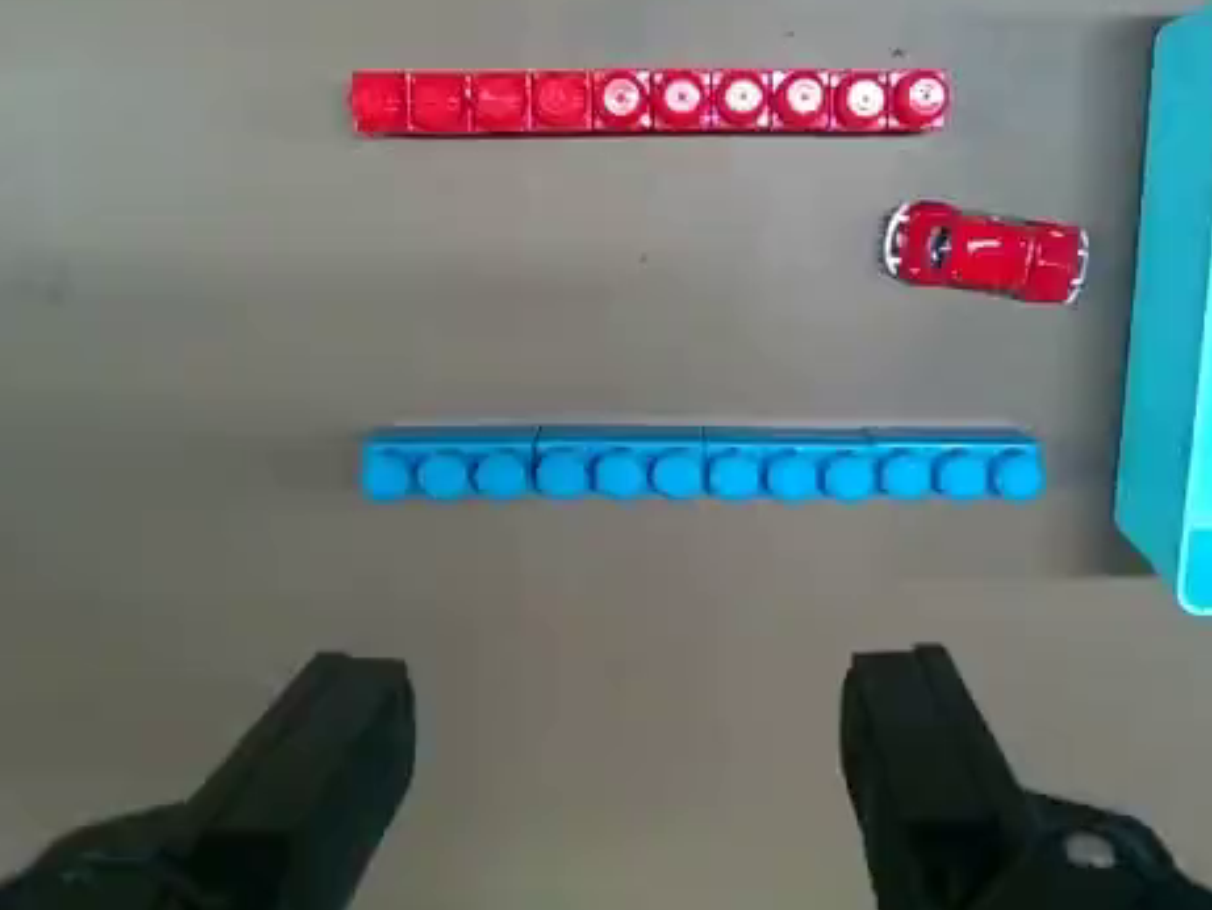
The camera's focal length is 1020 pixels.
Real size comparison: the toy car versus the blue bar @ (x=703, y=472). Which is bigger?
blue bar
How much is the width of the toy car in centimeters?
4.2
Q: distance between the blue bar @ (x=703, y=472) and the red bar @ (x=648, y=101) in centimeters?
20.4
